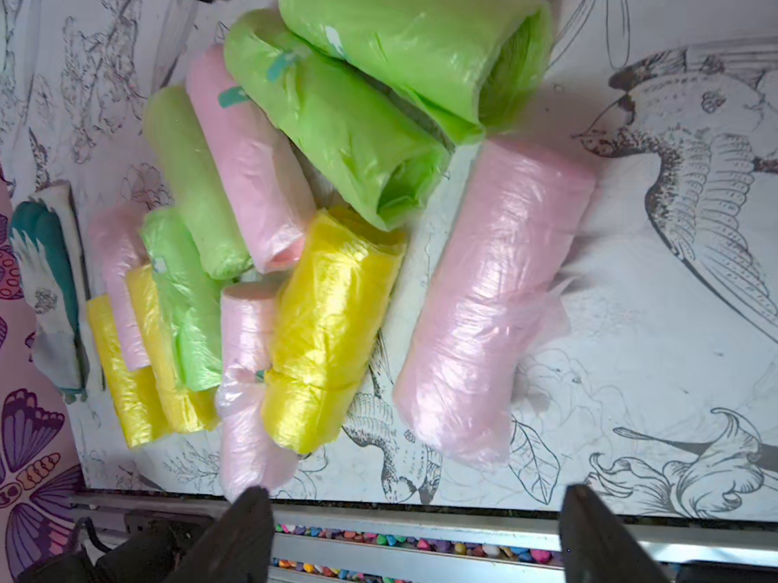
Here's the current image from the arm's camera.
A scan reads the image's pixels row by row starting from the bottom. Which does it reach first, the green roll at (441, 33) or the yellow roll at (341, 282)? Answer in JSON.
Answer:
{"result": "the yellow roll"}
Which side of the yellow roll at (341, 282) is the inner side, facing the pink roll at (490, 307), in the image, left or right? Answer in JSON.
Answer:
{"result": "right"}
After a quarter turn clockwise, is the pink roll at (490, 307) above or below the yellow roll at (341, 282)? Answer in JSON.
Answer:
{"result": "below"}
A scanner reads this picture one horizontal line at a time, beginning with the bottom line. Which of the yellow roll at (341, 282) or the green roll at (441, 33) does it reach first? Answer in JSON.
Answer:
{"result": "the yellow roll"}
